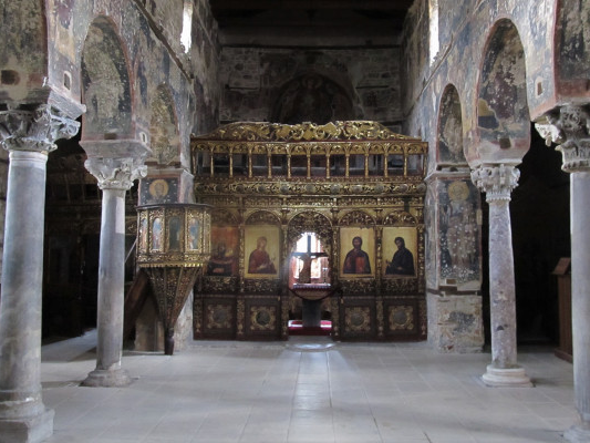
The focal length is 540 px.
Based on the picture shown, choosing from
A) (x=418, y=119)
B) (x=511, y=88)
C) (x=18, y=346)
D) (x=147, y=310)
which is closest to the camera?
(x=18, y=346)

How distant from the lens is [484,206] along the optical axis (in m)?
13.1

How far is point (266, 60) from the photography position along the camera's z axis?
1694cm

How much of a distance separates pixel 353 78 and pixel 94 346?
10653mm

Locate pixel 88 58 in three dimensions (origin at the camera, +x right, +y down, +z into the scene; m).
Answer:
(-3.11, -2.45, 8.21)

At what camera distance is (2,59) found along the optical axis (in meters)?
5.58

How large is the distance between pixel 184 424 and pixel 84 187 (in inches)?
371

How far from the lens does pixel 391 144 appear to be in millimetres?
12643

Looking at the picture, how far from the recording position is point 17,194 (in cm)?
570

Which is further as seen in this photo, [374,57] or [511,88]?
[374,57]

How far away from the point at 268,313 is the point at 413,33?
26.9 feet

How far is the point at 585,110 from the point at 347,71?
1182cm

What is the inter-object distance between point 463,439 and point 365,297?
23.3ft

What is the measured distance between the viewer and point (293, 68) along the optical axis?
17018 mm

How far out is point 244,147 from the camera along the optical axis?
12712mm

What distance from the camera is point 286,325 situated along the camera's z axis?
12.7 meters

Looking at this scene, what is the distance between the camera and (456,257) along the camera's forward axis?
11323 mm

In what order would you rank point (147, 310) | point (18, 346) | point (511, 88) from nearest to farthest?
point (18, 346), point (511, 88), point (147, 310)

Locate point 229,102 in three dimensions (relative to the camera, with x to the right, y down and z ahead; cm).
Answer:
(-201, -367, 1679)

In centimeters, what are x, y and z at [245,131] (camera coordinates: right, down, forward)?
(-117, -212, 1282)

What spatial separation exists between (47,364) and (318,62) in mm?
11682

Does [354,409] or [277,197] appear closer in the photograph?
[354,409]

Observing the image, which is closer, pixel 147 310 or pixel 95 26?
pixel 95 26
